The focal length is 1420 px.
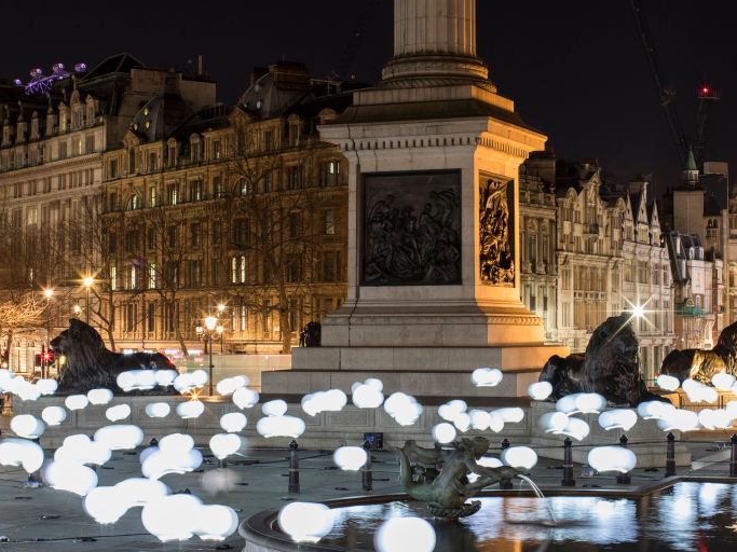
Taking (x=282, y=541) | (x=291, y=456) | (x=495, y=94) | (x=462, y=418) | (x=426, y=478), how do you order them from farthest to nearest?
1. (x=495, y=94)
2. (x=462, y=418)
3. (x=291, y=456)
4. (x=426, y=478)
5. (x=282, y=541)

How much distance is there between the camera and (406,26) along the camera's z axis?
35885 mm

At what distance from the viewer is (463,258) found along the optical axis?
34.0 meters

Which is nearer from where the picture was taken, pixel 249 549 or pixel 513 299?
pixel 249 549

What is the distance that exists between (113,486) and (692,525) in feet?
37.2

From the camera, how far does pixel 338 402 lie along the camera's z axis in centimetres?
3192

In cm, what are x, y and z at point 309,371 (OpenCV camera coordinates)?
(-143, 230, 3428)

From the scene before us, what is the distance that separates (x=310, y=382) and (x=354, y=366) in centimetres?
112

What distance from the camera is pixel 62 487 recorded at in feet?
88.0

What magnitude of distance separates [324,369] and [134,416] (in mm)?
4673

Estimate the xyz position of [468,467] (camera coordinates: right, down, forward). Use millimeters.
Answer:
(1315, 2509, 18586)

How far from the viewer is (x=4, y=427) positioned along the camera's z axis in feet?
135

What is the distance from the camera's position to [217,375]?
6489 centimetres

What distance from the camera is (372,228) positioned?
113 ft

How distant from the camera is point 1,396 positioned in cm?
4064

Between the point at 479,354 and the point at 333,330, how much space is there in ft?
12.4

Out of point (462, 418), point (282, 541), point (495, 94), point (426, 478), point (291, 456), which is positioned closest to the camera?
point (282, 541)

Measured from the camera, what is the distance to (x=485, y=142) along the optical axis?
33926mm

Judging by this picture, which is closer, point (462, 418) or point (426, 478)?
point (426, 478)

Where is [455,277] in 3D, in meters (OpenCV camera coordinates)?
(2.10, 0.04, 34.12)

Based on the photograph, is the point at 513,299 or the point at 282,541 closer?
the point at 282,541

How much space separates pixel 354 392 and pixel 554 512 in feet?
40.6

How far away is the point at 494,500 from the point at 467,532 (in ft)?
11.5
